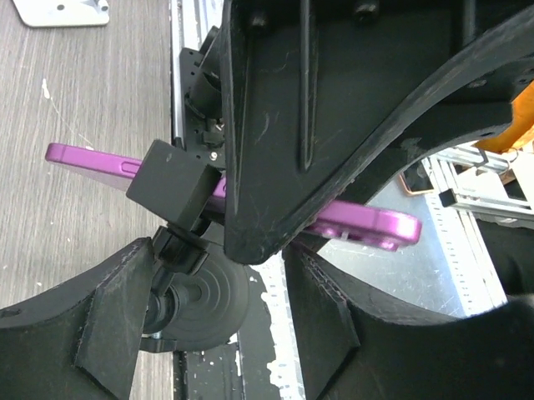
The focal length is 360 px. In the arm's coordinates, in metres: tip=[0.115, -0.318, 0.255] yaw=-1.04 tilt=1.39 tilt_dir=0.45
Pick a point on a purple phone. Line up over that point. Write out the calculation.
Purple phone: at (386, 229)
Where the gripper would land: (215, 245)
Gap right in the image ≈ 0.033 m
Gap up in the image ≈ -0.011 m, ignoring height (the point only appears above the landing spot because of the viewpoint)
Image right, in the arm's axes = (cos(yaw), sin(yaw)) = (cos(-1.04), sin(-1.04)) = (0.506, -0.862)
Image up, in the arm's axes = (-sin(yaw), cos(yaw)) = (0.862, 0.506)
Move = gap right × image right + gap up × image up = 0.033 × (0.506, -0.862) + (-0.011) × (0.862, 0.506) = (0.007, -0.034) m
Target = tip + move = (0.115, -0.318) + (0.007, -0.034) = (0.122, -0.352) m
Distance to move = √(0.007² + (-0.034)²) = 0.035 m
Lined up to begin with (within 0.02 m)? 0.035 ≥ 0.02, so no
